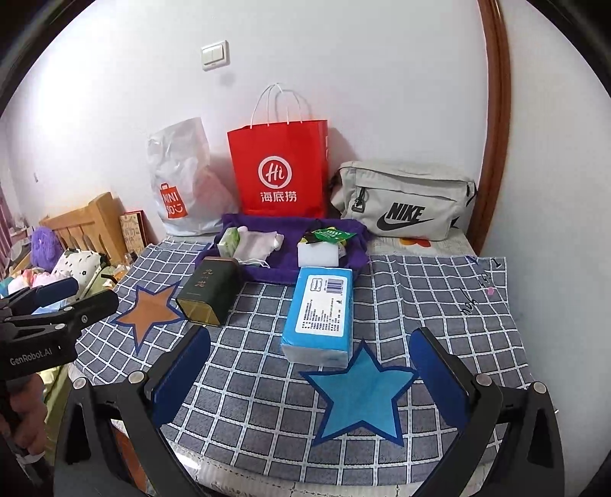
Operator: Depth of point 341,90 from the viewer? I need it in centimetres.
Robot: approximately 50.0 centimetres
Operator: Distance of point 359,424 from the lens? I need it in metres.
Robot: approximately 0.240 metres
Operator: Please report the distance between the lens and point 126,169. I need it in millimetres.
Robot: approximately 702 millimetres
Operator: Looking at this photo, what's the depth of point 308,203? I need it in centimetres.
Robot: approximately 58.4 centimetres
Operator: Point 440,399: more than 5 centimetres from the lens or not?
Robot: yes
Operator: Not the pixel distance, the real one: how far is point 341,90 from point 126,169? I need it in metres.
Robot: approximately 0.873 metres
